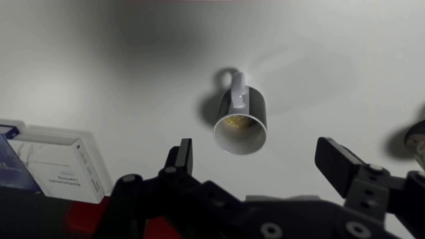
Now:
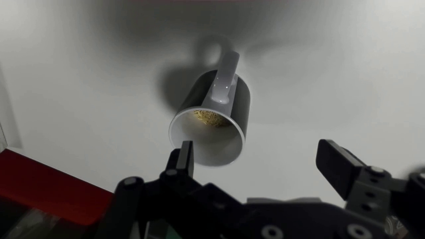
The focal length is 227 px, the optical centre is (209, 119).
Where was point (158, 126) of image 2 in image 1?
[206, 142]
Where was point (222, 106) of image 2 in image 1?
[242, 109]
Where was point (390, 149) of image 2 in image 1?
[389, 100]
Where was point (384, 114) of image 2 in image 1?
[368, 76]
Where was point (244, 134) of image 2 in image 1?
[265, 125]
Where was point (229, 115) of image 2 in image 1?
[248, 113]
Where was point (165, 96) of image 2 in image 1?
[204, 118]
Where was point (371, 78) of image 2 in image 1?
[344, 55]
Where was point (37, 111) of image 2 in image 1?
[121, 158]
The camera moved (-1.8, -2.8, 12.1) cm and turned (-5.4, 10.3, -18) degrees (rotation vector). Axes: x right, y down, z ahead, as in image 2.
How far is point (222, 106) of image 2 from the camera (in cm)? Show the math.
In image 1: (242, 109)
Lens distortion: small
With the camera's turn undone = (242, 109) rotated by (5.4, -10.3, 18) degrees = (206, 92)
Parallax in x = 206 − 222 = -16 px
Pixels from centre = 206 − 209 = -3 px
Depth = (focal length × move right − pixels from centre × move ahead) ÷ parallax = (227 × (-1.8) − (-3) × 12.1) ÷ (-16) = (-408.6 − (-36.3)) ÷ (-16) = -372.3 ÷ (-16) = 23.3 cm
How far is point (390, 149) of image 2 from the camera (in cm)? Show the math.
In image 1: (389, 100)
Lens distortion: small
With the camera's turn undone = (389, 100) rotated by (5.4, -10.3, 18) degrees = (331, 127)
Parallax in x = 331 − 390 = -59 px
Pixels from centre = 331 − 209 = 122 px
Depth = (focal length × move right − pixels from centre × move ahead) ÷ parallax = (227 × (-1.8) − 122 × 12.1) ÷ (-59) = (-408.6 − 1476.2) ÷ (-59) = -1884.8 ÷ (-59) = 31.9 cm
